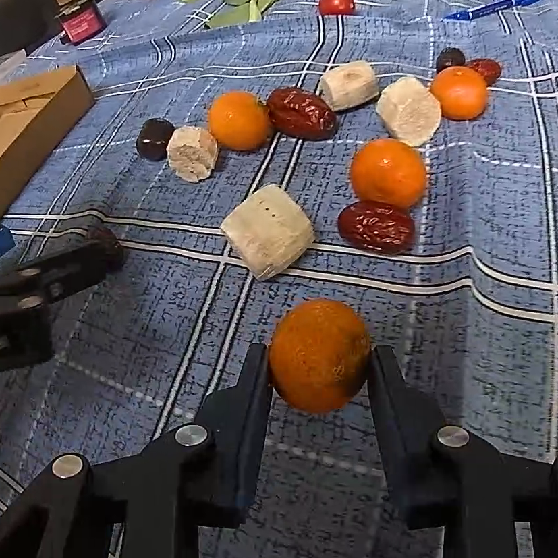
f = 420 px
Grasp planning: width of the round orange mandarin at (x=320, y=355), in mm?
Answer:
27 millimeters
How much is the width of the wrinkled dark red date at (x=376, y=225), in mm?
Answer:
20 millimeters
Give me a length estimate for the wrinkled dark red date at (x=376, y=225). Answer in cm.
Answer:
3.3 centimeters
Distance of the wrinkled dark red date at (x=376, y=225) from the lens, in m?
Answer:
0.168 meters
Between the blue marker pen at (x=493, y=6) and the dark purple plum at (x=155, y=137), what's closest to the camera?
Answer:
The dark purple plum
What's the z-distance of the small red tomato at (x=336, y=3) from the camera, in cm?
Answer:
30.7 centimeters
